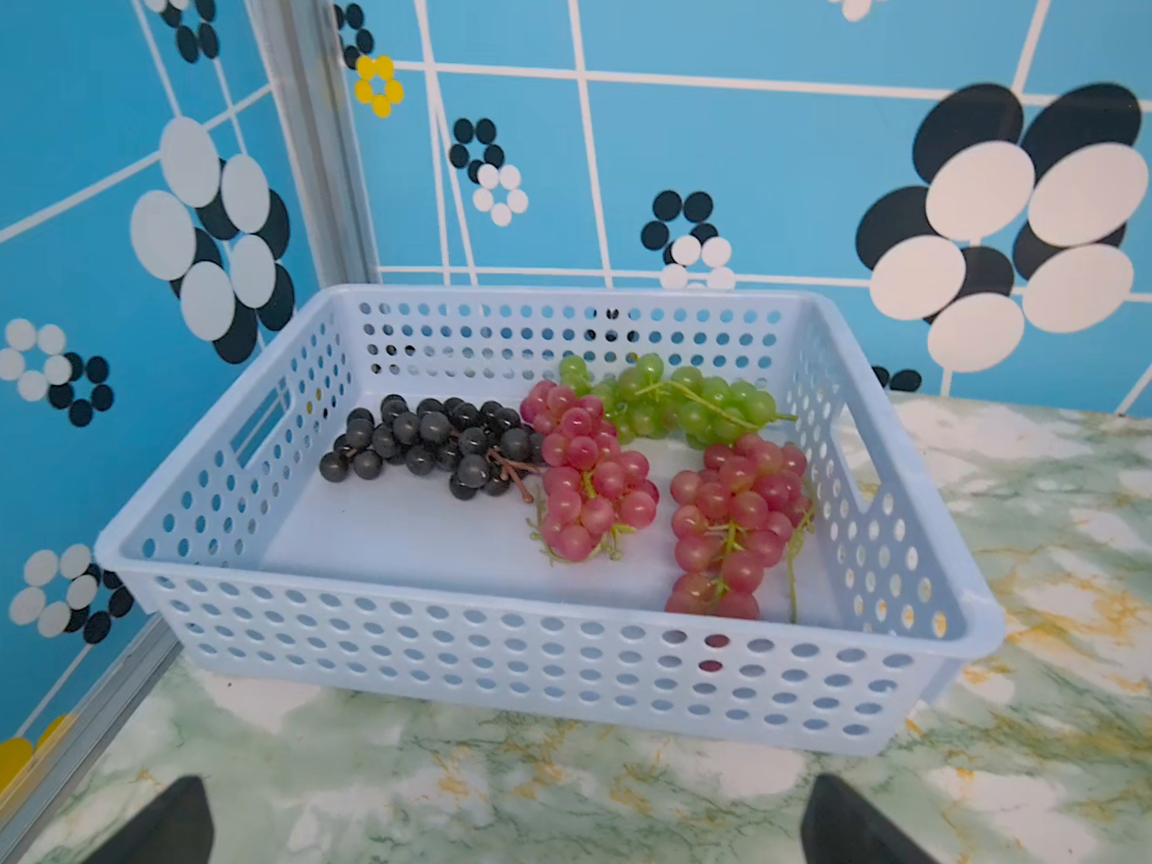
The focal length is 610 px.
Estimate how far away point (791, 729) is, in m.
0.242
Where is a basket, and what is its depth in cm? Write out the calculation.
Location: (536, 677)
Edges: (179, 443), (963, 542)
Apparent size = √((963 − 179)² + (542 − 443)²) = 790 px
True size ≈ 33.7 cm
Distance from the camera = focal length × true size ÷ apparent size = 610 × 33.7 ÷ 790 = 26.0 cm
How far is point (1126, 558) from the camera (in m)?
0.317
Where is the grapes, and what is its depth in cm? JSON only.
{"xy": [593, 482], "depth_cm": 33.6}
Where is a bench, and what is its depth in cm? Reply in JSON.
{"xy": [441, 855], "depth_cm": 23.5}
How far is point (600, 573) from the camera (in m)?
0.329
